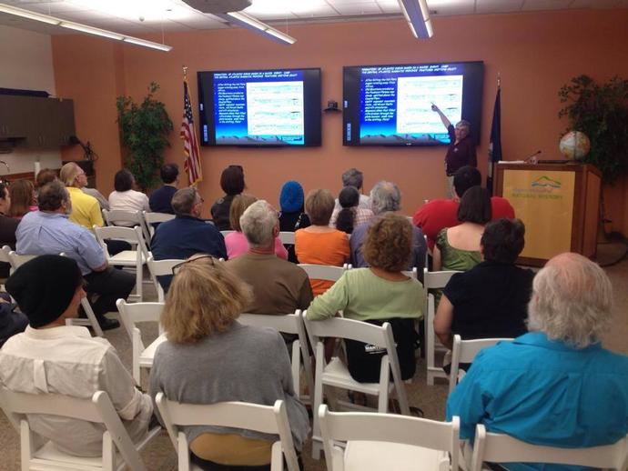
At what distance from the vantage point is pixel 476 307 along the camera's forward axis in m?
2.51

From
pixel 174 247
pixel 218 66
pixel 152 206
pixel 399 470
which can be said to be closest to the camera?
pixel 399 470

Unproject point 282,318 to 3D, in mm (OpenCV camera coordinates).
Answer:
(-143, 379, 2441)

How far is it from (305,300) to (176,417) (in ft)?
3.44

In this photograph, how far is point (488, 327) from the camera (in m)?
2.52

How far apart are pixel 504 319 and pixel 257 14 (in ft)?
20.1

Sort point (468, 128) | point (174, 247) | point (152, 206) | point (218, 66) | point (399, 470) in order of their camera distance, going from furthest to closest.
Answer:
1. point (218, 66)
2. point (468, 128)
3. point (152, 206)
4. point (174, 247)
5. point (399, 470)

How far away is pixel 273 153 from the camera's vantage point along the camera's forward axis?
8.50m

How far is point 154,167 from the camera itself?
8.78 meters

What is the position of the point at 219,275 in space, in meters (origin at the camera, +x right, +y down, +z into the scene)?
(-0.33, 0.14, 1.87)

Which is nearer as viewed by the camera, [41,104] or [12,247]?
[12,247]

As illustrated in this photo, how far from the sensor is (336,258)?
3.50m

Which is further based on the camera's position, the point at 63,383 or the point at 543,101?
the point at 543,101

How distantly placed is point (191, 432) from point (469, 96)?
6603 mm

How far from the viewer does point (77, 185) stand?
5.29 m

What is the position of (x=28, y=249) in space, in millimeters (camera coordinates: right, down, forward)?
(-2024, 100, 3809)

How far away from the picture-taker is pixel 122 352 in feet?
13.1

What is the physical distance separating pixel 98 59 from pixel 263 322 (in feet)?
25.4

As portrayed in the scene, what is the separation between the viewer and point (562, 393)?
61.1 inches

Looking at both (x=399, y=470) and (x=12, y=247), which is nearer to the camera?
(x=399, y=470)

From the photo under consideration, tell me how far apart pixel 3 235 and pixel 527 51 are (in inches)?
259

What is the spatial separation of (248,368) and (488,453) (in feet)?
2.58

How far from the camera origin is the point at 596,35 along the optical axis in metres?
6.99
